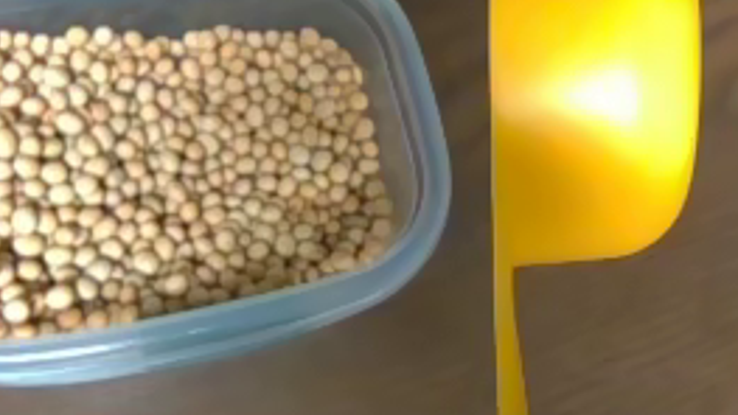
Compute the depth of the surface at (214, 37) in camera coordinates. Use millimeters. Return JSON. -> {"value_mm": 307}
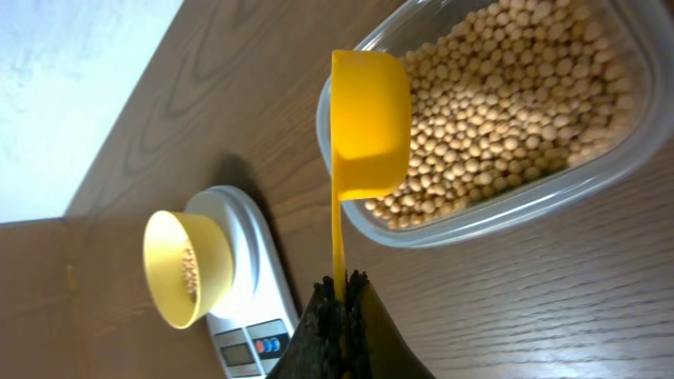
Compute the depth of the surface at (587, 64) in camera coordinates. Use millimeters. Return JSON. -> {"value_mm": 159}
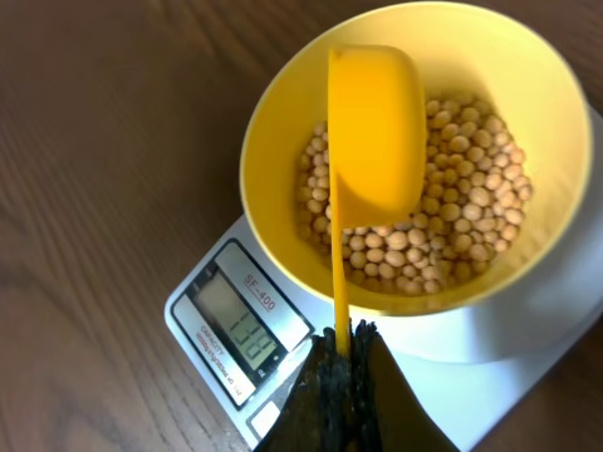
Compute the depth of the surface at (308, 190) in camera coordinates. Use millimeters. Return JSON. -> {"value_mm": 171}
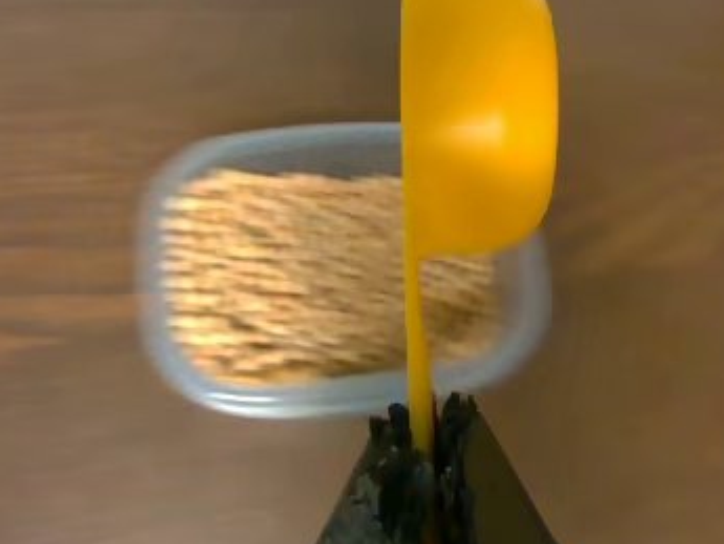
Compute the depth of the surface at (219, 45) in camera coordinates. Use millimeters. Return JSON. -> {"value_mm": 395}
